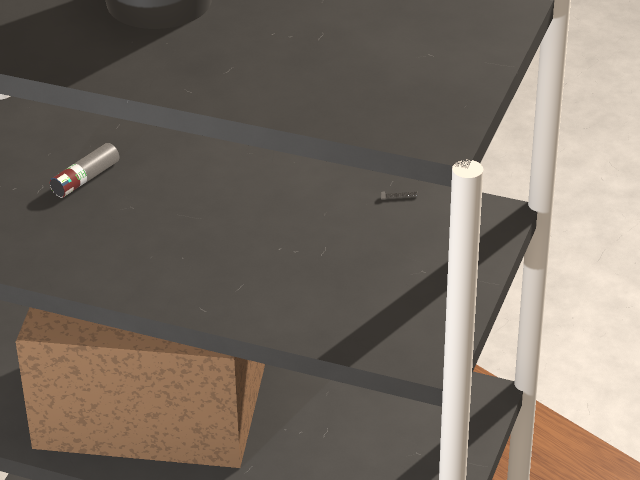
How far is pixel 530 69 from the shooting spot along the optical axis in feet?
12.41

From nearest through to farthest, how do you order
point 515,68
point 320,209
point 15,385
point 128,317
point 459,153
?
point 459,153 < point 515,68 < point 128,317 < point 320,209 < point 15,385

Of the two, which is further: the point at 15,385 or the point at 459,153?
the point at 15,385

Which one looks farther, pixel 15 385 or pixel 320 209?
pixel 15 385

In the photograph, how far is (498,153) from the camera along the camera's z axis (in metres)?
3.55

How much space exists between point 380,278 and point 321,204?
82mm

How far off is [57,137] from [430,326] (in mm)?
310

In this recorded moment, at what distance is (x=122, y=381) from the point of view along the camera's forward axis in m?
1.15

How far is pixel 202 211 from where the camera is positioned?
114.9 centimetres

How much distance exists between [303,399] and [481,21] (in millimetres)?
329

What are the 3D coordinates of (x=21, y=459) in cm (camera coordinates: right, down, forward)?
(-19.7, 14.5, 119.6)

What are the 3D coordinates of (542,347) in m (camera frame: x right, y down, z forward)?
(0.381, 0.184, 3.104)

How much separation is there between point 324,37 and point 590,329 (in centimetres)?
218.8

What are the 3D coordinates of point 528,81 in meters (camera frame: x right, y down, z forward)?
(0.432, -0.328, 3.748)

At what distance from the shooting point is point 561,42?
1.07 metres

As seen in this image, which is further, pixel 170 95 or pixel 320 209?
pixel 320 209

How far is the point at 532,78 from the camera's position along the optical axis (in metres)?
3.76

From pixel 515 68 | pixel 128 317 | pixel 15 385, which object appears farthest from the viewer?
pixel 15 385

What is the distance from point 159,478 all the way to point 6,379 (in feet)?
0.49

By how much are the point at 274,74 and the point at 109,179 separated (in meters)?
0.22

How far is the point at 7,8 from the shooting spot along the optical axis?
104.6 cm

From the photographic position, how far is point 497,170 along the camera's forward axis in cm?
350.6

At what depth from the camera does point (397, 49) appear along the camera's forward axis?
3.305 ft
